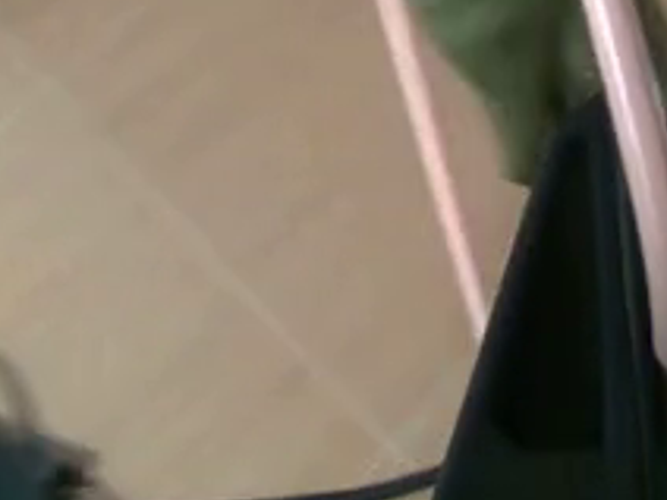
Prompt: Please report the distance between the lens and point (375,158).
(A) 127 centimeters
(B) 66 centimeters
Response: A

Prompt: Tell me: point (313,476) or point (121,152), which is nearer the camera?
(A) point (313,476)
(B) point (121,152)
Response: A

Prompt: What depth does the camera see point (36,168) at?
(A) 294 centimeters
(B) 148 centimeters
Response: B

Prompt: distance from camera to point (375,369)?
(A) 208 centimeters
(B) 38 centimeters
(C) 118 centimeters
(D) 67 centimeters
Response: C

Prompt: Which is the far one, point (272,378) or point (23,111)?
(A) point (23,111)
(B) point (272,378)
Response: A

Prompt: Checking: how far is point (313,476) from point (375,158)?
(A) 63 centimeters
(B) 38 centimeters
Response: B

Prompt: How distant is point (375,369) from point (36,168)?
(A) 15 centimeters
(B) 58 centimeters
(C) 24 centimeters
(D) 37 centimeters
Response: B

